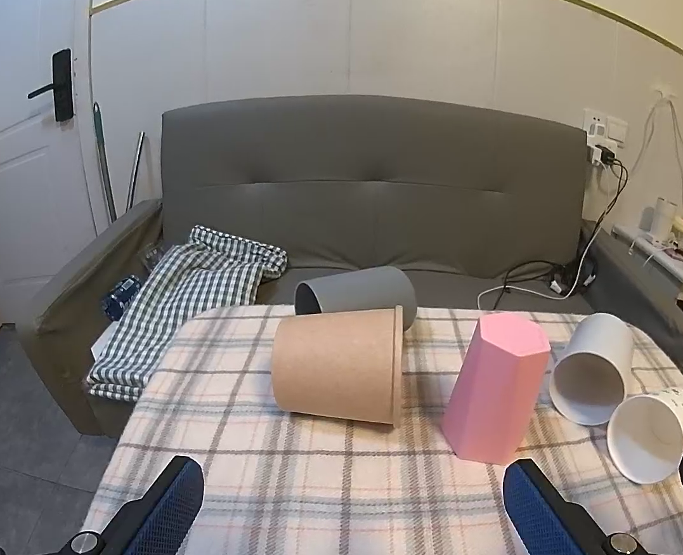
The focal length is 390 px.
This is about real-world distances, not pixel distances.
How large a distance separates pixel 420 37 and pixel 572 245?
706mm

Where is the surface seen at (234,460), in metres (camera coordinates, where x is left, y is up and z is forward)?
(0.077, -0.126, 0.245)

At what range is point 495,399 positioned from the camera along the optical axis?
0.226 metres

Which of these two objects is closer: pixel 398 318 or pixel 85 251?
pixel 398 318

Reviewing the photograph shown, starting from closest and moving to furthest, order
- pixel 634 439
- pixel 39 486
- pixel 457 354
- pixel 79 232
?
pixel 634 439, pixel 457 354, pixel 39 486, pixel 79 232

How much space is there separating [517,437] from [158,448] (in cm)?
26.6

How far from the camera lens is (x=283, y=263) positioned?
97.0 centimetres

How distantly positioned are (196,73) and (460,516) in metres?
1.168

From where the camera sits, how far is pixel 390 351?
0.243m

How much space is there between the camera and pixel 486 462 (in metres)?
0.244

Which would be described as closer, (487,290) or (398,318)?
(398,318)

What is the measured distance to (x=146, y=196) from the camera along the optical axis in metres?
1.118

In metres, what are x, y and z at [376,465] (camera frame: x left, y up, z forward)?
(-0.024, -0.128, 0.245)

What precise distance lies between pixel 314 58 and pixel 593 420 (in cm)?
102.8

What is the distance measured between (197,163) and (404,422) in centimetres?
91.0

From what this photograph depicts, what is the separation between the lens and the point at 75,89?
954mm

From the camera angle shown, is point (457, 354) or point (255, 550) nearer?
point (255, 550)

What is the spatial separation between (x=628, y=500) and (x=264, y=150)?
0.983m

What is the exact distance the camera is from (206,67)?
951 mm

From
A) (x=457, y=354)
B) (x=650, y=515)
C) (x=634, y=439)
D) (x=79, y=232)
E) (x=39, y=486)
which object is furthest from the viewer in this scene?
(x=79, y=232)

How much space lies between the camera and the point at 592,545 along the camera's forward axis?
0.176 feet

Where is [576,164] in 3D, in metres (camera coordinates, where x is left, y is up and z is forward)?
(-0.629, 0.341, 0.905)

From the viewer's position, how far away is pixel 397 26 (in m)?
0.895
